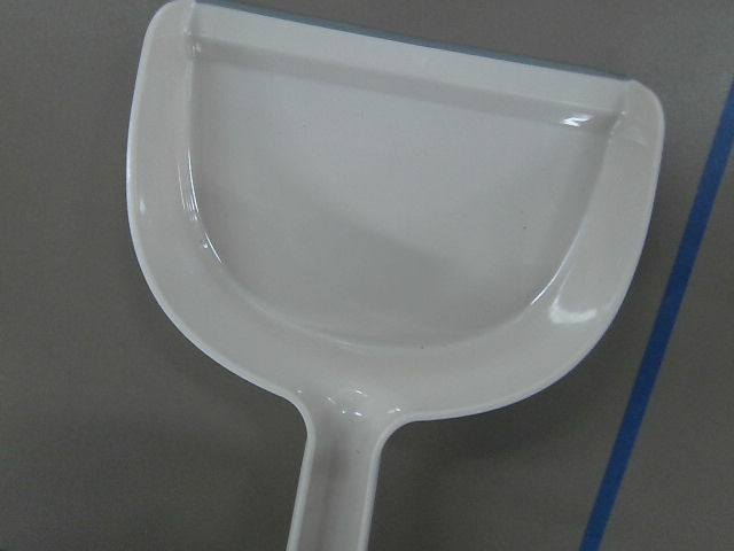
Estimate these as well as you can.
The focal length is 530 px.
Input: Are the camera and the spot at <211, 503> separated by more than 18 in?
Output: no
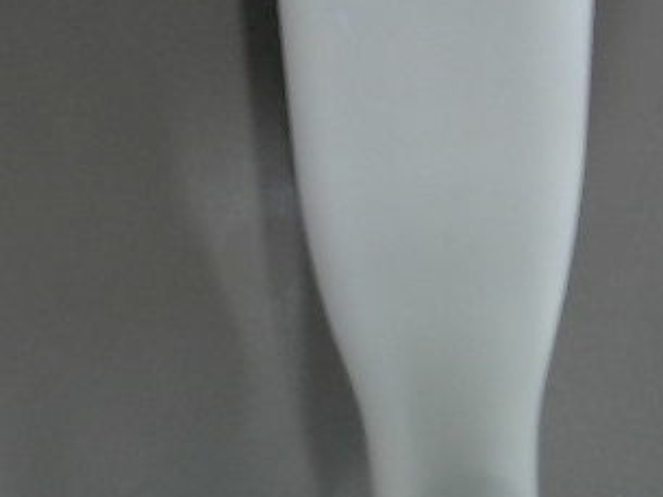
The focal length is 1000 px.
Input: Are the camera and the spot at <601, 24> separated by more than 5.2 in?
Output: yes
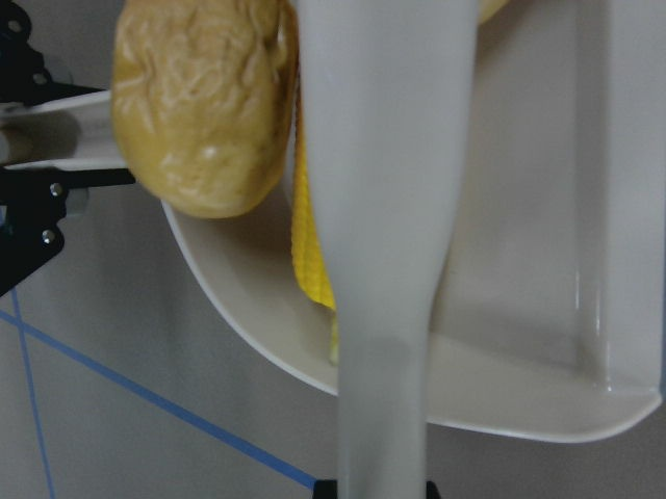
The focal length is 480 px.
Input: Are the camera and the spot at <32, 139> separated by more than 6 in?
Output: yes
